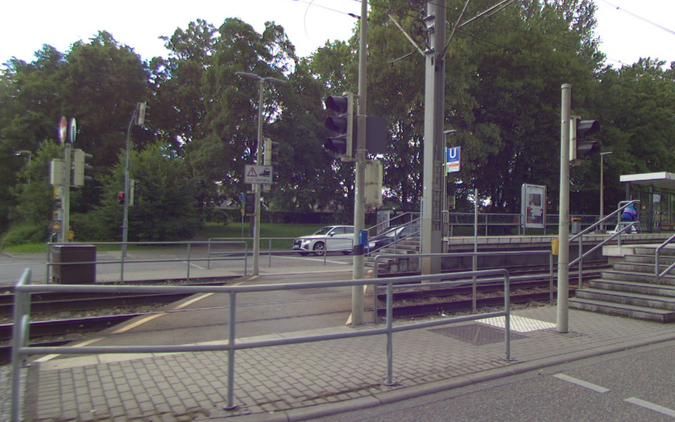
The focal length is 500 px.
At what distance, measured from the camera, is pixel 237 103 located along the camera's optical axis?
3237 cm

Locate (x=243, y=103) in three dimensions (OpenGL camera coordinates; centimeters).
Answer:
(-587, 648, -3182)

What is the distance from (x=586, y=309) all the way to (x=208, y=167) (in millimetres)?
26661

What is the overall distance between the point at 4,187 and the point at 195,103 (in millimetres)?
15408

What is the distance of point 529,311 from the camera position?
25.0 ft

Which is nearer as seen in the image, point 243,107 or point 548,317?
point 548,317

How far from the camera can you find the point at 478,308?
8749mm

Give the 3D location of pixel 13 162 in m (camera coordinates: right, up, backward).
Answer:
(-23.87, 3.42, -37.93)

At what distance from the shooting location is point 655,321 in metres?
6.96

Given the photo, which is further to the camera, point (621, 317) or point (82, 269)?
point (82, 269)

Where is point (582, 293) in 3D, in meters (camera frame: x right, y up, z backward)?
(4.33, -1.40, -8.57)

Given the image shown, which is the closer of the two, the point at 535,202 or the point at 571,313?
the point at 571,313

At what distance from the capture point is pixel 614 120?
46.3 metres

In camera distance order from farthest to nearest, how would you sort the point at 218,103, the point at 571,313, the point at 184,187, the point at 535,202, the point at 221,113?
the point at 218,103, the point at 221,113, the point at 184,187, the point at 535,202, the point at 571,313

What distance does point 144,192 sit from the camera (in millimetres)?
28989

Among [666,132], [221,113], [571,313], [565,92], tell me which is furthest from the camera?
[666,132]

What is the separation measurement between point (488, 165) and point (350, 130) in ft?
107

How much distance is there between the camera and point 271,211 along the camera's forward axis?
64739mm

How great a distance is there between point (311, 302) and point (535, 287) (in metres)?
6.28

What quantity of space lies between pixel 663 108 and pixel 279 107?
1248 inches

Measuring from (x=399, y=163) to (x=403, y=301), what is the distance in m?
28.4

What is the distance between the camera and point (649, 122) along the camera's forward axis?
145ft

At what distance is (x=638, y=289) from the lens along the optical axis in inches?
319
